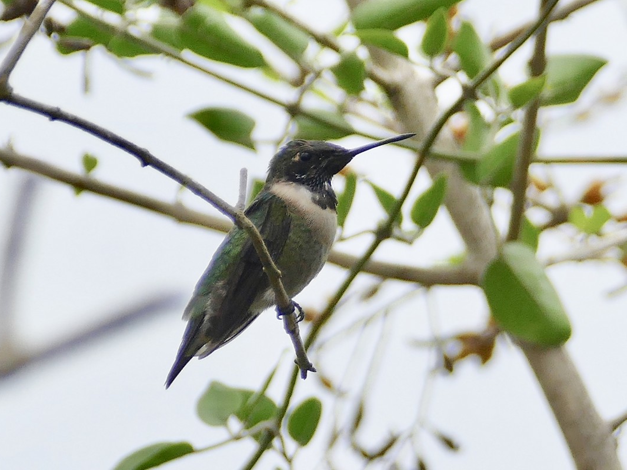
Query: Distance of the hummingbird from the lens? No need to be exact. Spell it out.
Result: Thirty-one centimetres.
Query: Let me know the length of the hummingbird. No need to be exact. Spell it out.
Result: Nine centimetres.
